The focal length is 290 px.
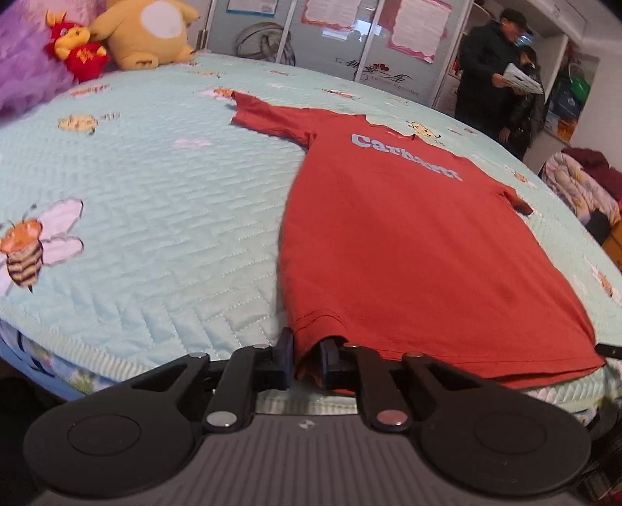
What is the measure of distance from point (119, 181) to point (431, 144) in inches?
26.88

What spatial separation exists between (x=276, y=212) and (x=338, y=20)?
2.376 metres

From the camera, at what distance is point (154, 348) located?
0.143 m

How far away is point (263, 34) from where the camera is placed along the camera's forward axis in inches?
70.61

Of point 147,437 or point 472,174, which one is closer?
point 147,437

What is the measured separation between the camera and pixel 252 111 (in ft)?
1.588

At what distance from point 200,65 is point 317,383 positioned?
1.205 meters

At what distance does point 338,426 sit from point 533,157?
3.157 meters

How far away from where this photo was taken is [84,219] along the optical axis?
0.197 metres

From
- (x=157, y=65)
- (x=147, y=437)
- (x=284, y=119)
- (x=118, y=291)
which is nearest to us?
(x=147, y=437)

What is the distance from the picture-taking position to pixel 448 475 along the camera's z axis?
37 millimetres

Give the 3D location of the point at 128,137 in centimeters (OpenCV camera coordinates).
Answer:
(-25.4, -18.1, 32.8)

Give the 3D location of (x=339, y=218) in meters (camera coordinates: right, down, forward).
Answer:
(0.032, -0.044, 0.273)

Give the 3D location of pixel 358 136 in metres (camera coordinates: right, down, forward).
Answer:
(0.099, -0.242, 0.504)

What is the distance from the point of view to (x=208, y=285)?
0.186 m

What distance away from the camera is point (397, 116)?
2.699 ft

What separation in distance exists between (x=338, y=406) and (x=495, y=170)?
922mm

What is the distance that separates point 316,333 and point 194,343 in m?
0.070

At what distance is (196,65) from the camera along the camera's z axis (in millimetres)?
900

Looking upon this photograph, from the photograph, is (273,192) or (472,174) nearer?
(273,192)

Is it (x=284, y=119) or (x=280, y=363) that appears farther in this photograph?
(x=284, y=119)

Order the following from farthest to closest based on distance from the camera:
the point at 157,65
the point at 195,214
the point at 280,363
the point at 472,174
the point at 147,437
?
the point at 157,65 > the point at 472,174 > the point at 195,214 > the point at 280,363 > the point at 147,437

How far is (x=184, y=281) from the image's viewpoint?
182 millimetres
